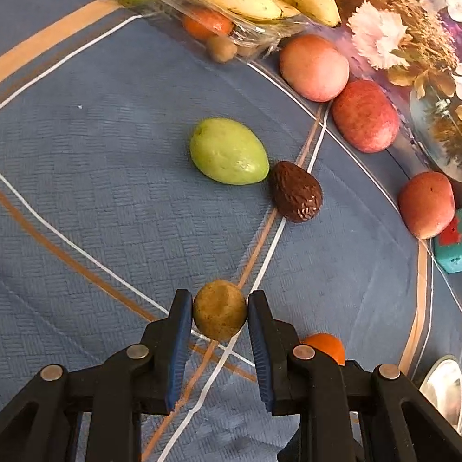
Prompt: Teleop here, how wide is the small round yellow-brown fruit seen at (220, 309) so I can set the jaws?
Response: about 2.4 cm

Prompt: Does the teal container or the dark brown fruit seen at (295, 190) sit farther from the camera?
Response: the teal container

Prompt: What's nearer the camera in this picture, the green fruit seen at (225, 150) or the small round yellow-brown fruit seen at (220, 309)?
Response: the small round yellow-brown fruit

